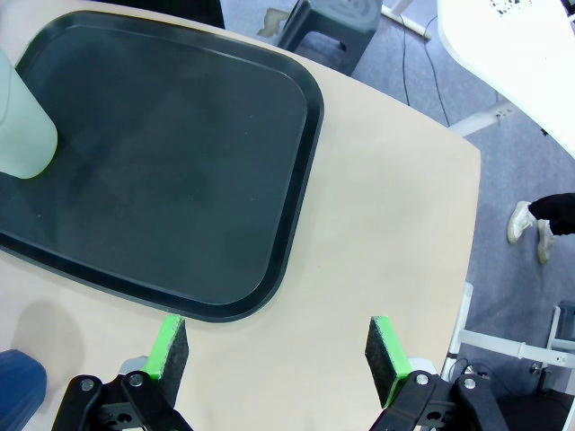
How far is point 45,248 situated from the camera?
0.785ft

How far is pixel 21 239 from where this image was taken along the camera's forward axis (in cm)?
23.2

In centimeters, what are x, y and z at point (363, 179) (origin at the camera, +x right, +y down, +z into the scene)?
(7.7, -4.7, 32.7)

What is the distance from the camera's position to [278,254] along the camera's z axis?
0.29 meters

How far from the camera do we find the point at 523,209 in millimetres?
1424

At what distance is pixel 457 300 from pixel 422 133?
20.6 centimetres

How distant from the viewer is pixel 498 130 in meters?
1.55

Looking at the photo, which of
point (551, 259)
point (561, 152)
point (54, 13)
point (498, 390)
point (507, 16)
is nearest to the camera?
point (54, 13)

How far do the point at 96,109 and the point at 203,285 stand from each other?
198 mm

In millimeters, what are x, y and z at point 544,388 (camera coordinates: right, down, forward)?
(1656, 1058, 1408)

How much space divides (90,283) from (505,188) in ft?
6.17

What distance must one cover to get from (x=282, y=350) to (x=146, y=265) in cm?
14.7

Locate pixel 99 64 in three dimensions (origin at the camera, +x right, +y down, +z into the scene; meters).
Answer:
(-0.194, -0.165, 0.264)

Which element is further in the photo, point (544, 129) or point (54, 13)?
point (544, 129)

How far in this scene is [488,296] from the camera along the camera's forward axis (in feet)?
4.58

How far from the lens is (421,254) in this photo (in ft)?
1.11

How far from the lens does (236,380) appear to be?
0.910 ft

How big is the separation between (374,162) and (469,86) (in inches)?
65.58

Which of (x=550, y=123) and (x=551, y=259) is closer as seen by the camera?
(x=550, y=123)

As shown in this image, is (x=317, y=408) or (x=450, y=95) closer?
(x=317, y=408)

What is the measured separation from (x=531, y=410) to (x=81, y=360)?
1.87 m

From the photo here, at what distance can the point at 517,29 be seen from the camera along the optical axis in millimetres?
454

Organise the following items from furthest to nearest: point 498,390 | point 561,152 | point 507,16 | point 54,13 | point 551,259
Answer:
point 561,152
point 551,259
point 498,390
point 507,16
point 54,13
